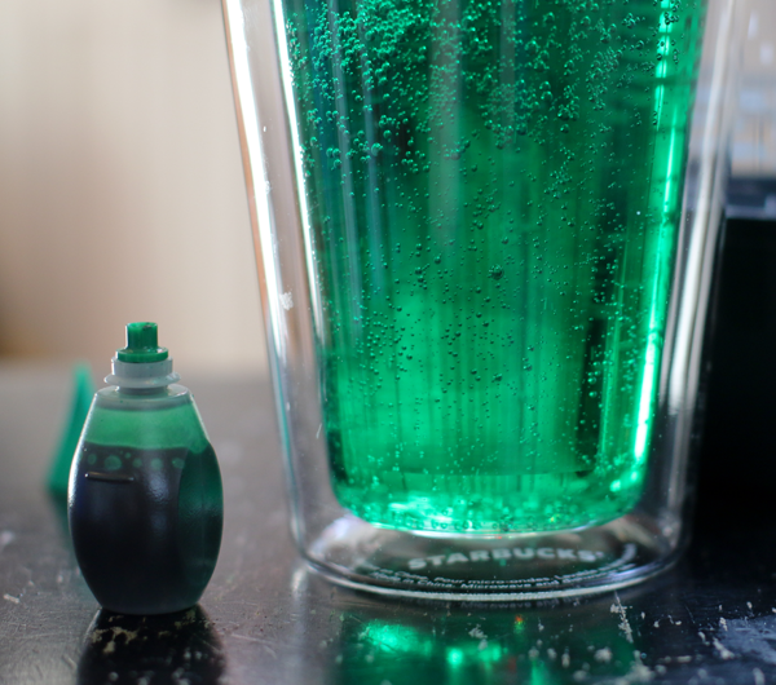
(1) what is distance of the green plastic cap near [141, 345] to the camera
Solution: 23.2 cm
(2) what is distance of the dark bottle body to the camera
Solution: 22.2 cm
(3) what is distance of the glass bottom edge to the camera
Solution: 24.3 cm
